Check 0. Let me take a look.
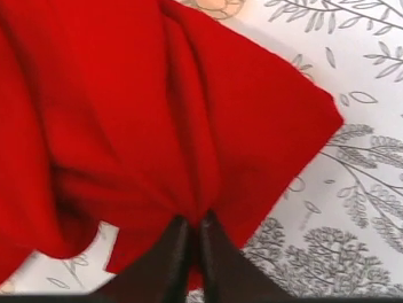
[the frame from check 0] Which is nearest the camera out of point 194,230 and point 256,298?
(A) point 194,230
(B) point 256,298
(B) point 256,298
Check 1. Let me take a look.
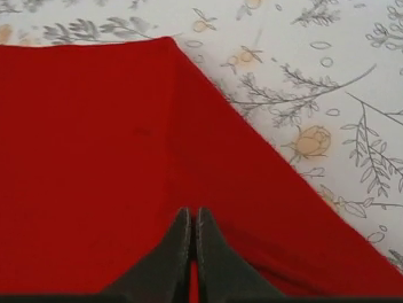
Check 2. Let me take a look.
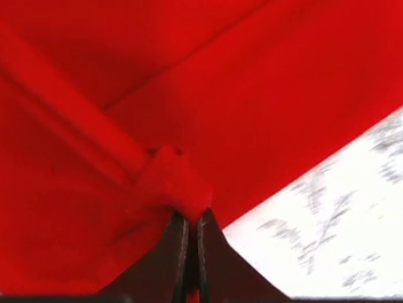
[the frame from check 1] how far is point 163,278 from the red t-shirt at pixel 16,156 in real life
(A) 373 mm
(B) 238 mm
(B) 238 mm
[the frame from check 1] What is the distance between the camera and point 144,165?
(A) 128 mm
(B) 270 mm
(B) 270 mm
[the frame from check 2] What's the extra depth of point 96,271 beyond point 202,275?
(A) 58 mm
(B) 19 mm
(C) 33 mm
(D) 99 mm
(D) 99 mm
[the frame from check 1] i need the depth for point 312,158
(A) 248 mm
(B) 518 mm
(A) 248 mm
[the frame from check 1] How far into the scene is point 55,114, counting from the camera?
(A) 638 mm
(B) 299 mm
(B) 299 mm
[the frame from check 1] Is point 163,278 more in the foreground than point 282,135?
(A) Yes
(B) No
(A) Yes
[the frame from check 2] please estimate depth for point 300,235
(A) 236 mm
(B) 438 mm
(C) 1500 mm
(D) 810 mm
(A) 236 mm
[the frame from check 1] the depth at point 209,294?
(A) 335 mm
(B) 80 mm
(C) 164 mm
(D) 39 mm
(B) 80 mm
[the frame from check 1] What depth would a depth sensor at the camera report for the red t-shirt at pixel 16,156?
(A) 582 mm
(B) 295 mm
(B) 295 mm
